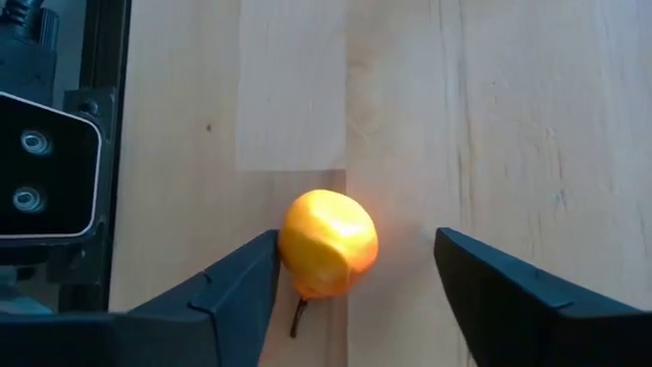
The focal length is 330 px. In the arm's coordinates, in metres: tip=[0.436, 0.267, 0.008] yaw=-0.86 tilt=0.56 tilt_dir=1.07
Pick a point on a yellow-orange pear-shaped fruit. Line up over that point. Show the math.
Yellow-orange pear-shaped fruit: pixel (327, 234)
Going straight down, the gripper lands at: (364, 239)
Error right in the picture: about -0.009 m
Error up in the picture: about 0.001 m
Picture right, in the arm's axes = (cos(yaw), sin(yaw)) = (cos(-0.86), sin(-0.86)) = (0.652, -0.758)
Picture up, in the arm's axes = (-sin(yaw), cos(yaw)) = (0.758, 0.652)
Move = error right * picture right + error up * picture up = -0.009 * (0.652, -0.758) + 0.001 * (0.758, 0.652) = (-0.005, 0.007) m
New position = tip + move = (0.436, 0.267) + (-0.005, 0.007) = (0.431, 0.274) m
Distance to move = sqrt((-0.005)^2 + 0.007^2) = 0.009 m
Already lined up (within 0.02 m)? 0.009 < 0.02, so yes
